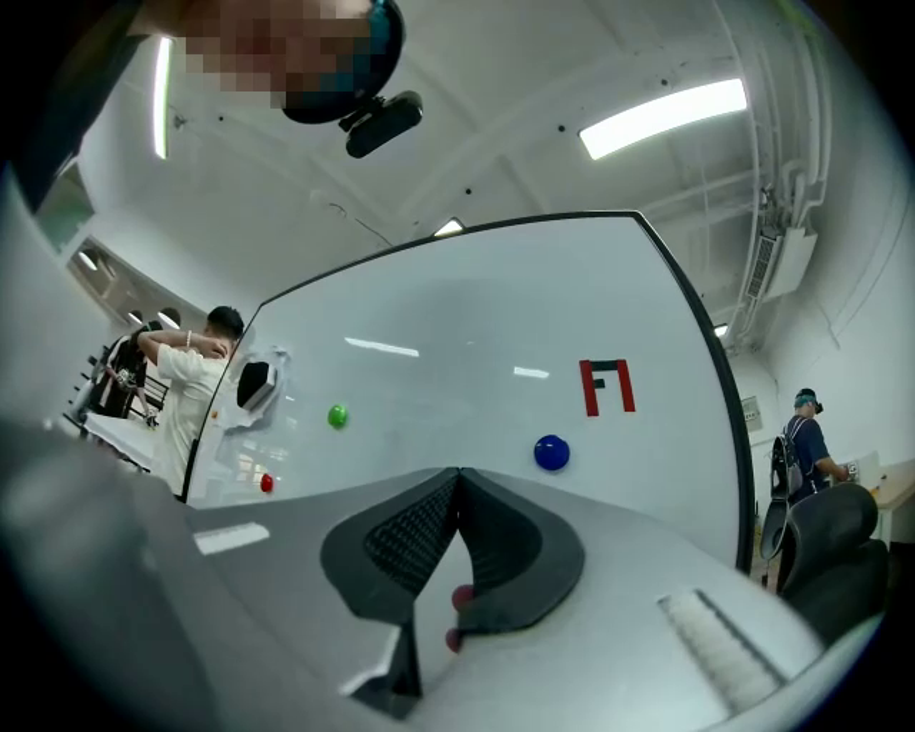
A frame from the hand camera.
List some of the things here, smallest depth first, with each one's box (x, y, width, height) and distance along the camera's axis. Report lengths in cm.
- blue ball: [533, 435, 37, 37], 16.6 cm
- whiteboard: [187, 213, 566, 355], 20.9 cm
- green ball: [327, 405, 20, 24], 25.4 cm

